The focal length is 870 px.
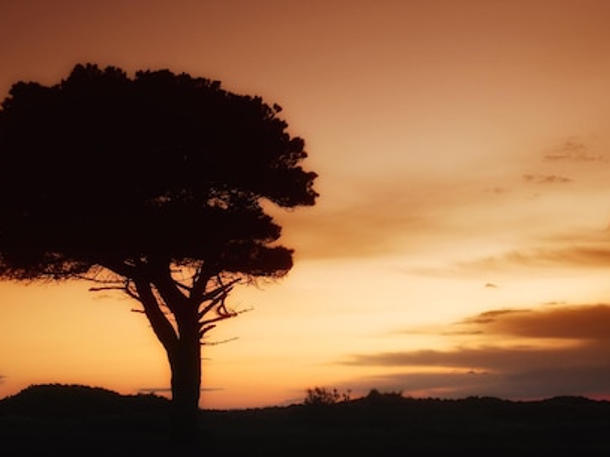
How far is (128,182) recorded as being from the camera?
2931 centimetres

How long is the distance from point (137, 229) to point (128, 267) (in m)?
1.88

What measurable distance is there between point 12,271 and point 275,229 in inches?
389

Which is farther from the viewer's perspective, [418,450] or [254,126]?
[254,126]

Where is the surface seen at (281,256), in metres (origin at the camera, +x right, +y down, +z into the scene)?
(-0.96, 1.13, 34.53)

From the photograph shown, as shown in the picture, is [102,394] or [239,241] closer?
[239,241]

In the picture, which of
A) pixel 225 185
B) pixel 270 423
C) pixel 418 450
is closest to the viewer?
pixel 418 450

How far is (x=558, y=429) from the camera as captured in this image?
34621 mm

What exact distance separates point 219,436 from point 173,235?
7.01 m

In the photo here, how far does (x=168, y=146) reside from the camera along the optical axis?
2966 cm

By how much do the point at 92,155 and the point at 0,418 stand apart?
34.9ft

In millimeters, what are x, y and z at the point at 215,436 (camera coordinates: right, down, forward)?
(-3059, 7082, 29461)

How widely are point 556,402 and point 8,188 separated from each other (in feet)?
92.1

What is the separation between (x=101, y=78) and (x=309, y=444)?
47.8 feet

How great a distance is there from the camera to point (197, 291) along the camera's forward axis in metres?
31.0

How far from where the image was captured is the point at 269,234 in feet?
107

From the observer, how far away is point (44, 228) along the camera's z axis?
30.0 m

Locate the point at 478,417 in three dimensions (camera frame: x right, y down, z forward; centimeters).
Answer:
(809, 879, 4037)

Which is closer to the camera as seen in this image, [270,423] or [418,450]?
[418,450]

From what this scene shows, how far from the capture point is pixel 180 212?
97.2 feet

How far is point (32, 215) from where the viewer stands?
98.9 ft

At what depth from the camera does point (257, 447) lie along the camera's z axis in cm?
2628

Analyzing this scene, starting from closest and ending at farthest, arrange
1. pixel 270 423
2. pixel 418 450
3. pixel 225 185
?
pixel 418 450, pixel 225 185, pixel 270 423
